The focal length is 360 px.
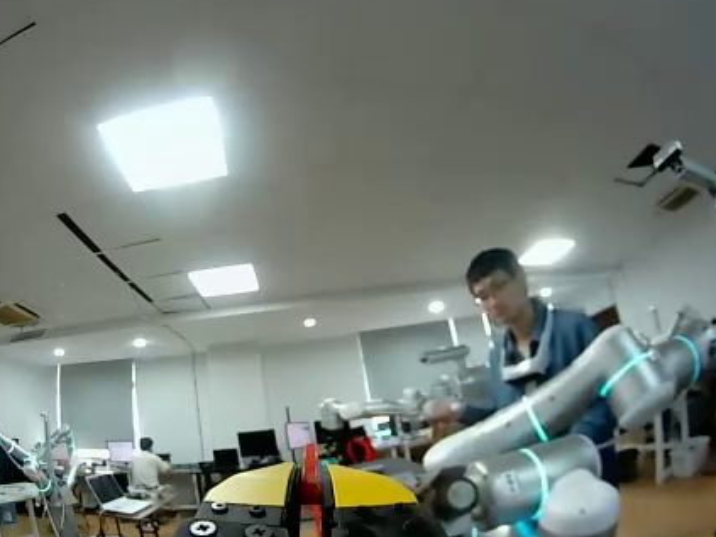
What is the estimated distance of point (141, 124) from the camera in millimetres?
1354

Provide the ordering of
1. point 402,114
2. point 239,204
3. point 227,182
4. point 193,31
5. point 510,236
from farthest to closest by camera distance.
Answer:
1. point 510,236
2. point 239,204
3. point 227,182
4. point 402,114
5. point 193,31

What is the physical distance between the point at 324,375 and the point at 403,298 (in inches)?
64.63

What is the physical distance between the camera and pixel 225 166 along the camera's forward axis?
1.855 m

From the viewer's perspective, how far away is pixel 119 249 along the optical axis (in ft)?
7.441

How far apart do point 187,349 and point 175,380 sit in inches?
21.22

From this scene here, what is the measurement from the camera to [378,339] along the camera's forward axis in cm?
535.3

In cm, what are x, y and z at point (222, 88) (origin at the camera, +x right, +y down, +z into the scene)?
(-57.8, -83.3, 139.6)

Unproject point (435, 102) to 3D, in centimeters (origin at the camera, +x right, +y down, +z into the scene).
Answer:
(42.8, -88.5, 173.6)

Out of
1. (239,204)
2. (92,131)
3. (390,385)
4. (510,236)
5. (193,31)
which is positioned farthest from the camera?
(390,385)

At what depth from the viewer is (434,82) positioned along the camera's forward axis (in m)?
1.603

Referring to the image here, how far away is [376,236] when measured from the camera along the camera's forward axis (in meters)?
3.073

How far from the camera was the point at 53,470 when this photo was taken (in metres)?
1.697

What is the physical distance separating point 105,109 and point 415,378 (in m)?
5.026

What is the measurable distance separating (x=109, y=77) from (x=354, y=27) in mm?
1047

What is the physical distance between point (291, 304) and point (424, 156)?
240.9 cm

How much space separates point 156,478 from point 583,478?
4.932 m

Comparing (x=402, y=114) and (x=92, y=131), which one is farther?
(x=402, y=114)

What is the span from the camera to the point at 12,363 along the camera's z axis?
11.108 feet

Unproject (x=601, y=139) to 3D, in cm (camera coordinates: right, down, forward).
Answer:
(181.9, -100.1, 208.5)

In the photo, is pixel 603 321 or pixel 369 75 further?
pixel 603 321

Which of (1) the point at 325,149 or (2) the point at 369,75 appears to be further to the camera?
(1) the point at 325,149

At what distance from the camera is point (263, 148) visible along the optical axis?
72.03 inches
